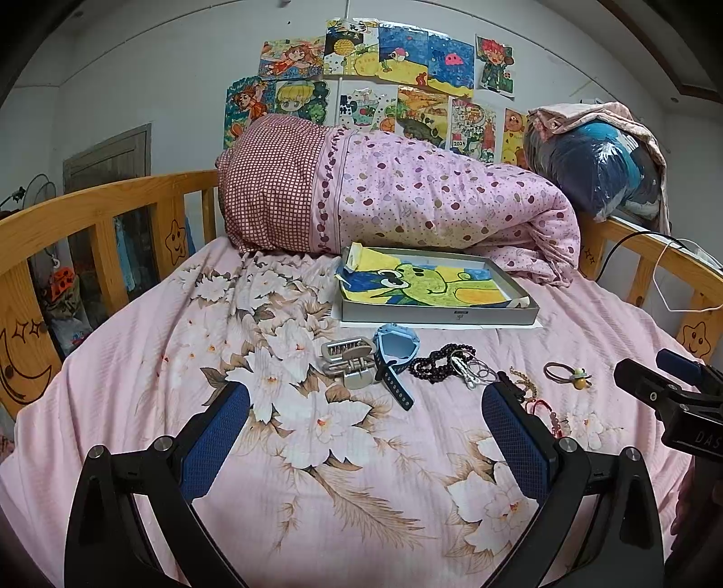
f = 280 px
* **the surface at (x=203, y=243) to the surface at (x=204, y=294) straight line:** 40.5 in
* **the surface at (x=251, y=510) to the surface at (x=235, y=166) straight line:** 27.4 in
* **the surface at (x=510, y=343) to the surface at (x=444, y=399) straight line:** 6.9 in
